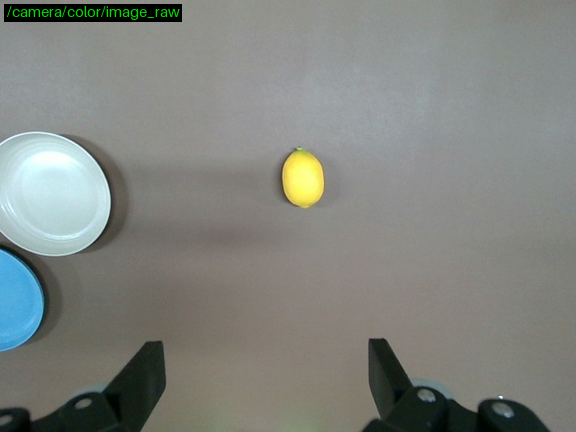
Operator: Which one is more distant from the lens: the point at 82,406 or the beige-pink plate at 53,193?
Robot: the beige-pink plate at 53,193
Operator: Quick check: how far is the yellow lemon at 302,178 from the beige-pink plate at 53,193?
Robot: roughly 39.6 cm
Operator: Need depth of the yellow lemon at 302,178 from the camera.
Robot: roughly 51.1 cm
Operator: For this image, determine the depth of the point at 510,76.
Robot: roughly 53.2 cm
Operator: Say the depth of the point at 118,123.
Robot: roughly 53.8 cm
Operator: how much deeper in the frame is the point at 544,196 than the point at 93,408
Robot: roughly 47.3 cm
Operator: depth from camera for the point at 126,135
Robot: roughly 54.2 cm
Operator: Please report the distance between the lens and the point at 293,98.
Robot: roughly 53.5 cm
